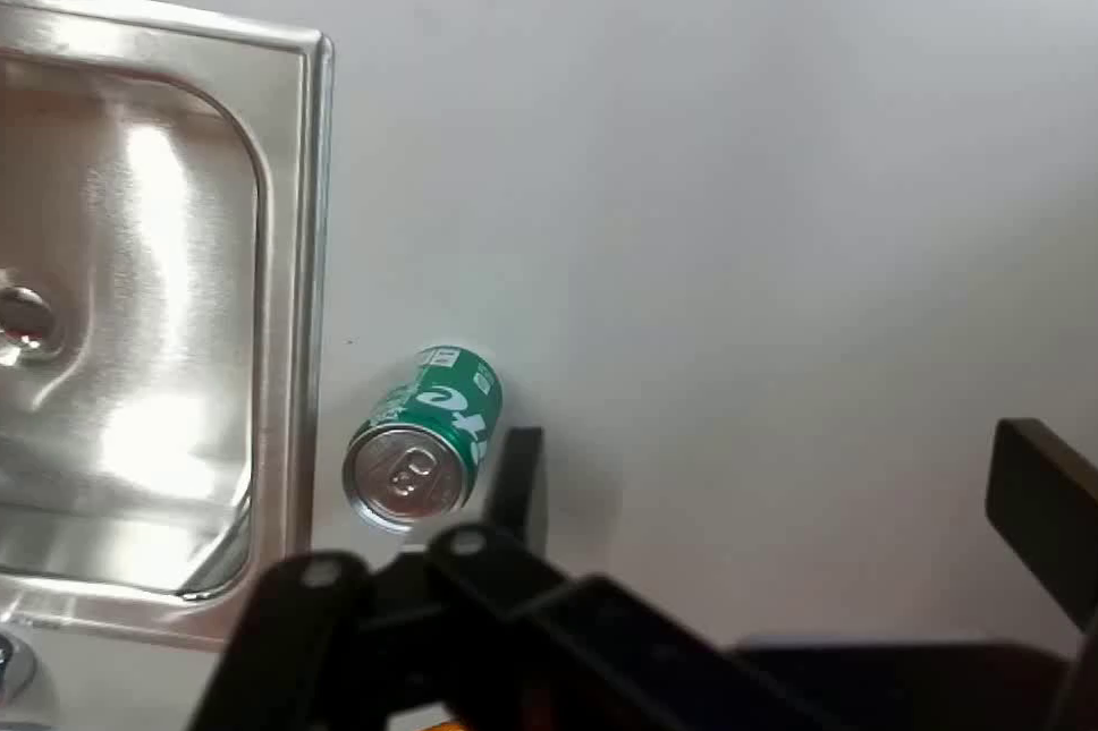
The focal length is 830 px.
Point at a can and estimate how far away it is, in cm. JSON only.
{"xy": [420, 441], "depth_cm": 35.5}
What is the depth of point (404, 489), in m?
0.362
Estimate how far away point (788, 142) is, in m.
0.405
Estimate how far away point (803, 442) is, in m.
0.458
